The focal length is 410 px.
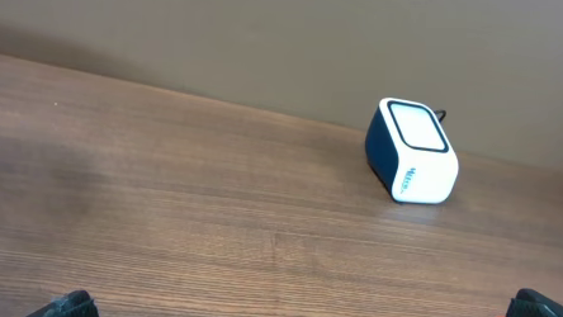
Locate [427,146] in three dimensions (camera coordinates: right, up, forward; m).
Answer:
(0.177, 0.014, 0.486)

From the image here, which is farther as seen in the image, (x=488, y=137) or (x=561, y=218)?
(x=488, y=137)

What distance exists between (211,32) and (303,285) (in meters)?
0.381

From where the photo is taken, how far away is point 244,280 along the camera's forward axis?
0.326 metres

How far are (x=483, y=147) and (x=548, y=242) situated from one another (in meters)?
0.236

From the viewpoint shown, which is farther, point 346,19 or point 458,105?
point 458,105

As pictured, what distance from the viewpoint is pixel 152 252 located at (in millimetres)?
329

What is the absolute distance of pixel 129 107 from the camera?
528mm

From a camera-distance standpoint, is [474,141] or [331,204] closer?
[331,204]

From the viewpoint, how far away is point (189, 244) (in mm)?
346

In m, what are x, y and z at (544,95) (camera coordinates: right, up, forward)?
(0.429, 0.102, 0.643)

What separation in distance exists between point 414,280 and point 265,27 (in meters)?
0.382

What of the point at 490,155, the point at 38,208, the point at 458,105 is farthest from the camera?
the point at 490,155

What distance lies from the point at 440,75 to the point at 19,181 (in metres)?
0.553

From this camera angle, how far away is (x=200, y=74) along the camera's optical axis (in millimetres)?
604

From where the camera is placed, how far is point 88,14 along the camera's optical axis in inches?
21.88

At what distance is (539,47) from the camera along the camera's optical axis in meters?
0.599

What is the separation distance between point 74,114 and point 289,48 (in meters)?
0.290

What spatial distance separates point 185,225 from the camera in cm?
36.6

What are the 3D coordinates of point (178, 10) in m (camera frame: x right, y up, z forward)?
(-0.135, 0.195, 0.556)

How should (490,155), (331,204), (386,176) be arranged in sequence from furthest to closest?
(490,155) → (386,176) → (331,204)

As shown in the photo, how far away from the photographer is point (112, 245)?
326mm

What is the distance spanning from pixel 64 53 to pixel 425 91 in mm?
526
